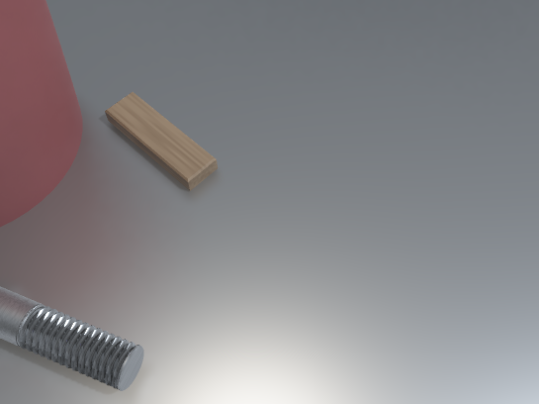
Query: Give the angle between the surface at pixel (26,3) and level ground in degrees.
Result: 88 degrees.
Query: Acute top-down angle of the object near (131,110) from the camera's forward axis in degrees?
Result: 44 degrees.
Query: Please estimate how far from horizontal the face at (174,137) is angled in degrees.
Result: 0 degrees.
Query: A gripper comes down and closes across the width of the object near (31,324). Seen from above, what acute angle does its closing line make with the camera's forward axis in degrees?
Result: 23 degrees.
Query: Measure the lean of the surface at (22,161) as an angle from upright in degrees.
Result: 4 degrees.
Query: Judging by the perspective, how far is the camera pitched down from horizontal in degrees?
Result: 58 degrees.
